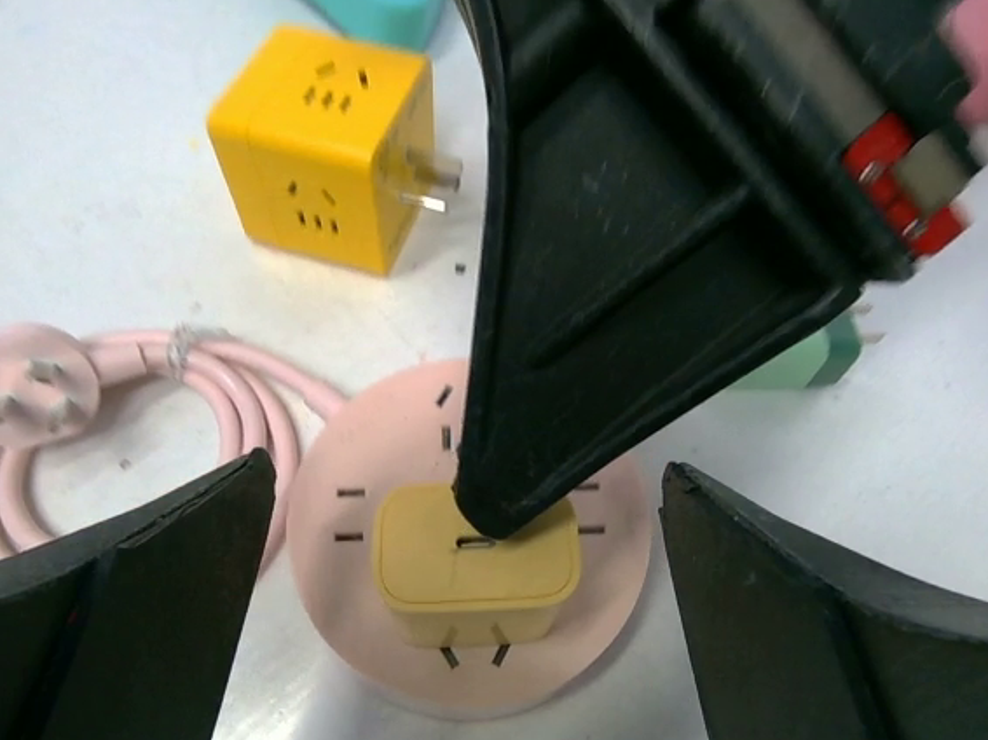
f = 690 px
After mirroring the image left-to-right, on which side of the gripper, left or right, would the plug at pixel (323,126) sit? right
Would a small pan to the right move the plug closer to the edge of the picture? yes
